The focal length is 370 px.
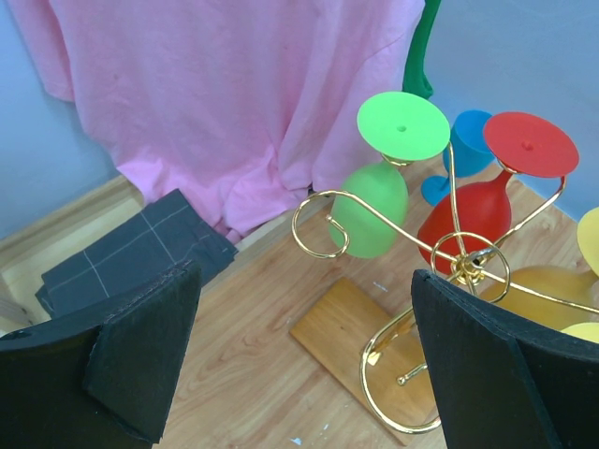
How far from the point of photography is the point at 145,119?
1.699 feet

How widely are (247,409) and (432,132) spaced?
418 mm

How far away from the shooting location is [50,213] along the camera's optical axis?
0.55 metres

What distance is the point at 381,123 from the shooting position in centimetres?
29.5

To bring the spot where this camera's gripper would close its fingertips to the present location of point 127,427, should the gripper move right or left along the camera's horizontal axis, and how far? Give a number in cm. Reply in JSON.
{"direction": "left", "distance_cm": 4.5}

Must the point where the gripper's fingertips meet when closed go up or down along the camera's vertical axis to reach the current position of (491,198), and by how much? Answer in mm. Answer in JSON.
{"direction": "up", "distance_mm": 46}

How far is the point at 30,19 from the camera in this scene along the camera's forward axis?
382 millimetres

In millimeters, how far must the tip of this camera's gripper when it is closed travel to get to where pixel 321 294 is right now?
435

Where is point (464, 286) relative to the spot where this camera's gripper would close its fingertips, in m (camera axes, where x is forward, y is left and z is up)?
(0.118, -0.118, -0.025)

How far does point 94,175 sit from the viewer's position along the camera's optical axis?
59.6 cm

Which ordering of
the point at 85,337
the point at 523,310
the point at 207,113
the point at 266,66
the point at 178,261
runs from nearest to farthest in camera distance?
1. the point at 85,337
2. the point at 523,310
3. the point at 266,66
4. the point at 207,113
5. the point at 178,261

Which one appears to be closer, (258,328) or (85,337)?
(85,337)

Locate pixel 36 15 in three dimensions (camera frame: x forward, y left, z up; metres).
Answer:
(0.380, 0.282, 0.223)

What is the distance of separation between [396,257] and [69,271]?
0.50 metres

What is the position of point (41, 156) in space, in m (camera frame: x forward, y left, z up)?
(0.513, 0.375, 0.101)

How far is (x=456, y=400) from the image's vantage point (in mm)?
103

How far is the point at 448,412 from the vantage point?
108 millimetres

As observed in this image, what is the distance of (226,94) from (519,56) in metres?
0.54

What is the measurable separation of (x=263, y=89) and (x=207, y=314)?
33.1 centimetres

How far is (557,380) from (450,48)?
0.81 meters

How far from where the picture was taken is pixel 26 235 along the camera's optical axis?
0.53 meters

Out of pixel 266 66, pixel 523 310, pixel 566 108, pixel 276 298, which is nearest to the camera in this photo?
pixel 523 310

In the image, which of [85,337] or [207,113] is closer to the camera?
[85,337]

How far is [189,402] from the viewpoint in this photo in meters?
0.49

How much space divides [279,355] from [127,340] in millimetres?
462

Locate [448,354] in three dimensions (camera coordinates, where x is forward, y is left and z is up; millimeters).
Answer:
(110, -43, -38)

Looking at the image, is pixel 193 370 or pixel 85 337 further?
pixel 193 370
